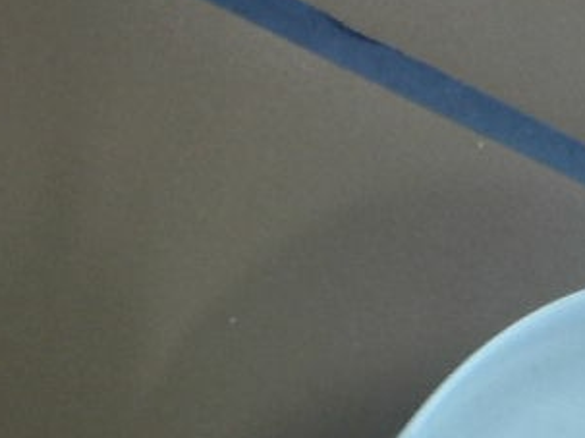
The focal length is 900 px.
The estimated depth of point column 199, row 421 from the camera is 17.8 centimeters.
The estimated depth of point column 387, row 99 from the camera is 20.6 centimeters.
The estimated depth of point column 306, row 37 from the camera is 19.8 centimeters.
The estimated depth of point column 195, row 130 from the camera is 18.5 centimeters.
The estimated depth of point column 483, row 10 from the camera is 22.0 centimeters.
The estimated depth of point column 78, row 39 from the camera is 17.5 centimeters.
